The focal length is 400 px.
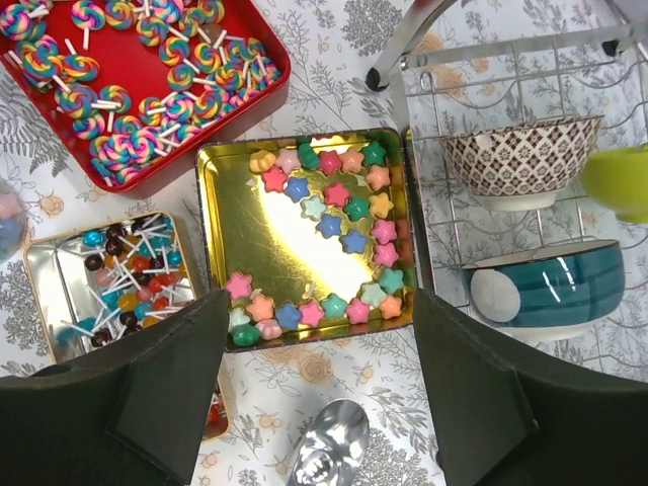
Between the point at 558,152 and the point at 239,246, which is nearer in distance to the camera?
the point at 558,152

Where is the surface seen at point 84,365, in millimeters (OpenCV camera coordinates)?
(-47, 23, 78)

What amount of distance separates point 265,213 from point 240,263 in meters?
0.051

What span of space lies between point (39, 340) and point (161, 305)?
0.368 ft

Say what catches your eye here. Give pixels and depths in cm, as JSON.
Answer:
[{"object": "metal scoop", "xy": [329, 451], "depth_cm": 32.8}, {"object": "square gold tray", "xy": [263, 243], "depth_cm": 36.4}]

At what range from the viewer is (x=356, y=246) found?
362mm

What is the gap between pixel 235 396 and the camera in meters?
0.367

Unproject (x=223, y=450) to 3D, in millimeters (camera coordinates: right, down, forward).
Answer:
(-94, 189, 368)

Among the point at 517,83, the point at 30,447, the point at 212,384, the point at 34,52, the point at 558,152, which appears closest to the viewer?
the point at 30,447

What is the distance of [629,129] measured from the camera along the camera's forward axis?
42.0cm

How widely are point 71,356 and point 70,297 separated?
0.052 meters

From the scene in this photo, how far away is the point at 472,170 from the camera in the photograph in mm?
290

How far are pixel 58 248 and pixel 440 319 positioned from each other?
1.169 ft

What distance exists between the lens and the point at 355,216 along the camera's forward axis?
14.40 inches

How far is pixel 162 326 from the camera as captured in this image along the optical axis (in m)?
0.104

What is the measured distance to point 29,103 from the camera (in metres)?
0.344

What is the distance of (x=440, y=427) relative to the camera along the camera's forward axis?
0.376 feet

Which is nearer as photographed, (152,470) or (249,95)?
(152,470)
